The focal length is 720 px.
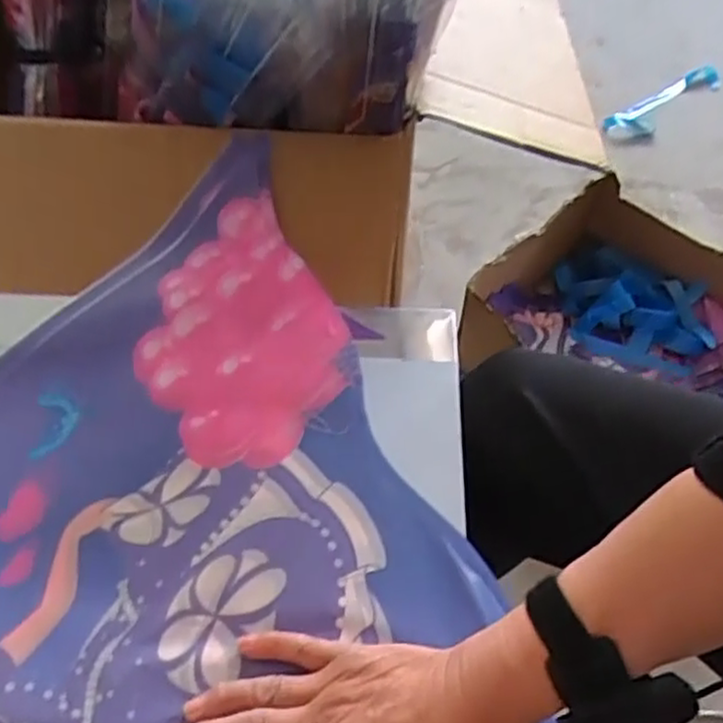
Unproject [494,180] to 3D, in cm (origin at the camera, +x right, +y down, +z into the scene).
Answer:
(24.5, -33.3, 131.7)

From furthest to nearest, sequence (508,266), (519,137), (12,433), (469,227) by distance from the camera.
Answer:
(469,227)
(508,266)
(519,137)
(12,433)

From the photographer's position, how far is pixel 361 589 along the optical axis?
1.460 ft

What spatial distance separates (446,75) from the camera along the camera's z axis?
2.226 ft

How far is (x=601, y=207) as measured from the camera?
1072 millimetres

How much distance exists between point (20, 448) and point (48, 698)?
0.171 meters

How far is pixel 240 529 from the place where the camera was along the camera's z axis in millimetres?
466

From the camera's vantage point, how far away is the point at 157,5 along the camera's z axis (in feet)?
1.914

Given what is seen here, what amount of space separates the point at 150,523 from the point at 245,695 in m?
0.130

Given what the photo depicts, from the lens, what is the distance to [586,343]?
108.1 centimetres

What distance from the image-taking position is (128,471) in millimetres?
494

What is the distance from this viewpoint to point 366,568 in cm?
45.3

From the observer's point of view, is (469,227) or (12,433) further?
(469,227)

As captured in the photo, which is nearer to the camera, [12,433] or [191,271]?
[12,433]

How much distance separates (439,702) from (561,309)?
2.785 feet

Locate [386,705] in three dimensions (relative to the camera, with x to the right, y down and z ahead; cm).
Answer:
(1.3, 18.1, 37.7)

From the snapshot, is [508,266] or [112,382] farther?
[508,266]

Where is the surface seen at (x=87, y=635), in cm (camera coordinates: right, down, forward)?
(-16.1, 16.1, 42.3)

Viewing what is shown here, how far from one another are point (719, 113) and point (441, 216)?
2.037 ft

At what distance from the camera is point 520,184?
4.286 feet

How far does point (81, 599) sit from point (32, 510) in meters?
0.073

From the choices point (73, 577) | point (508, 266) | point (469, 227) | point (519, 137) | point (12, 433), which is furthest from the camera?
point (469, 227)

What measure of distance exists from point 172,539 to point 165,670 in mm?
80
